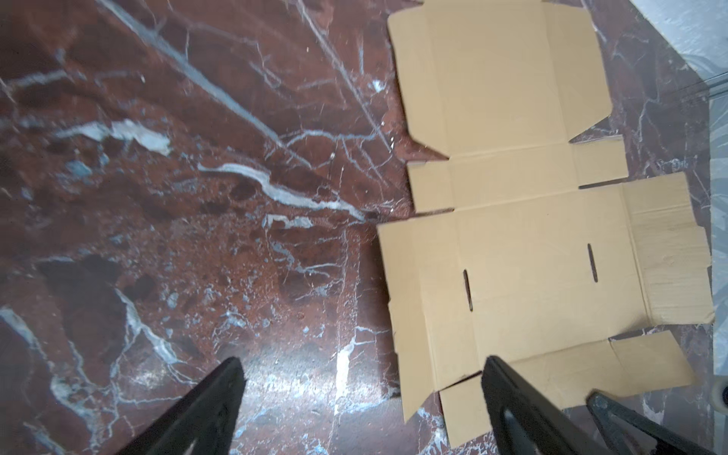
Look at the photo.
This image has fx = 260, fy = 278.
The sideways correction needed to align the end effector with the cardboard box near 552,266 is 8.0 inches right.
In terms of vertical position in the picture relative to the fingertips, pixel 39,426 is further down.
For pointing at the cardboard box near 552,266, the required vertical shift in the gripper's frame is down.
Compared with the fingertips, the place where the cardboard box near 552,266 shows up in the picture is higher.
